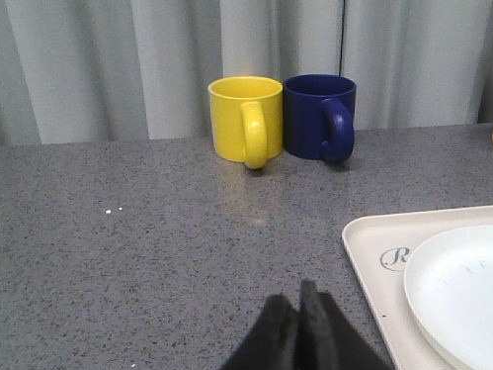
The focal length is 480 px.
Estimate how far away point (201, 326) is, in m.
0.350
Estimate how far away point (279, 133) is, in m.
0.590
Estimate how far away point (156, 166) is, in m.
0.576
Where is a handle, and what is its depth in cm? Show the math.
Position in the image: (337, 148)
Edge pixels: (337, 163), (338, 100)
Size in pixels = √((338 - 337)² + (163 - 100)²) = 63 px
True size ≈ 7.1 cm
Distance = focal length · true size / size in pixels = 480 · 7.1 / 63 = 54.1 cm
